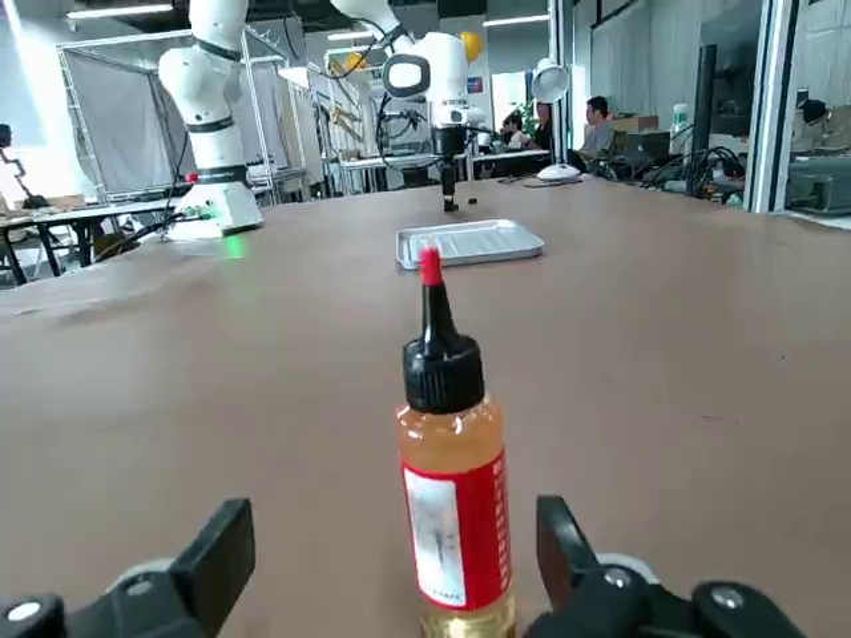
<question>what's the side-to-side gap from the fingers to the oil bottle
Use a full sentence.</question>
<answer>Lining my fingers up with the oil bottle takes a sideways move of 15 mm to the right.</answer>
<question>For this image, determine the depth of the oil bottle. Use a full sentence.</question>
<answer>The z-distance from the camera to the oil bottle is 140 mm.</answer>
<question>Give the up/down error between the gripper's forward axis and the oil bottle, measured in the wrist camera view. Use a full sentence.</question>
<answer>Measured in the wrist cam image, the oil bottle's vertical distance from the end effector's aim line is 13 mm up.</answer>
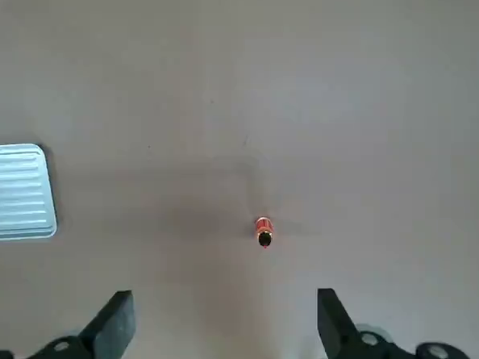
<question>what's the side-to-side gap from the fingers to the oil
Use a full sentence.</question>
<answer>Lining my fingers up with the oil takes a sideways move of 41 mm to the right.</answer>
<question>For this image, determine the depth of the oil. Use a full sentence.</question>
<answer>The z-distance from the camera to the oil is 579 mm.</answer>
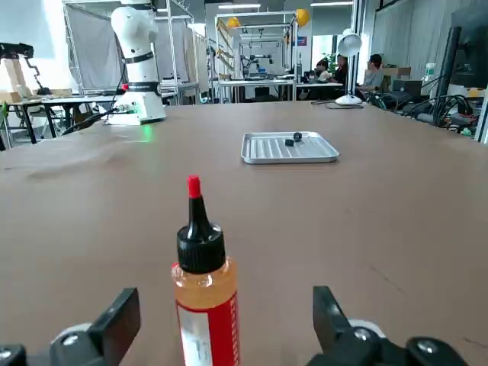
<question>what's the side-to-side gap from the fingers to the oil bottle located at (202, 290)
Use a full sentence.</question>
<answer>Lining my fingers up with the oil bottle located at (202, 290) takes a sideways move of 11 mm to the left.</answer>
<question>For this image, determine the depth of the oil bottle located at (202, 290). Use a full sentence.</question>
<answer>The z-distance from the camera to the oil bottle located at (202, 290) is 135 mm.</answer>
